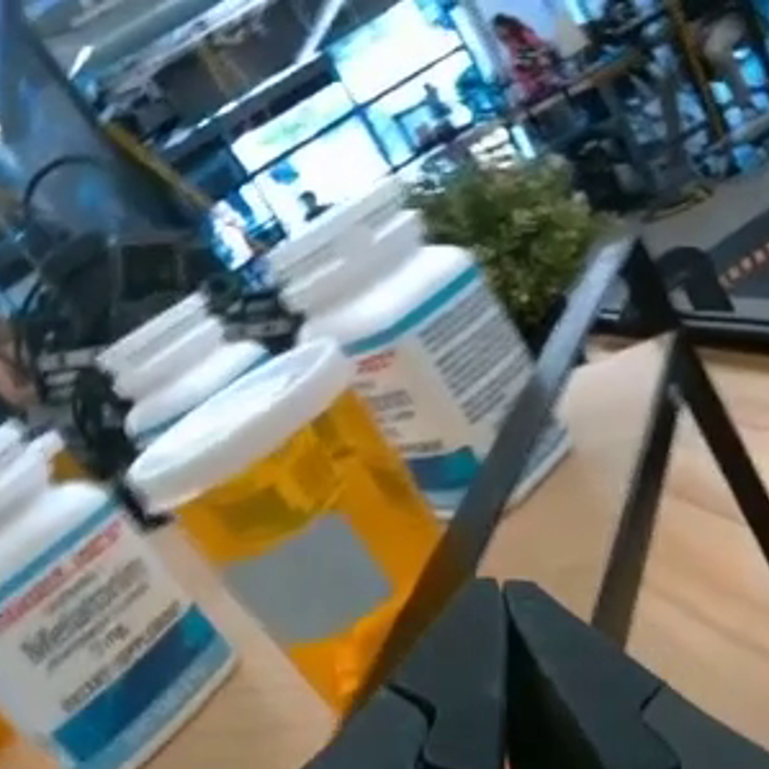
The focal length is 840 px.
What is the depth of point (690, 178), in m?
4.455
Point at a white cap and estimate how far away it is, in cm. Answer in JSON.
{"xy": [243, 423], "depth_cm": 13.7}
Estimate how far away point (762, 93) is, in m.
4.115
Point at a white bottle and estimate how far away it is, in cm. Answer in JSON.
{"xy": [55, 613], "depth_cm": 20.3}
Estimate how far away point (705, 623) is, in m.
0.356
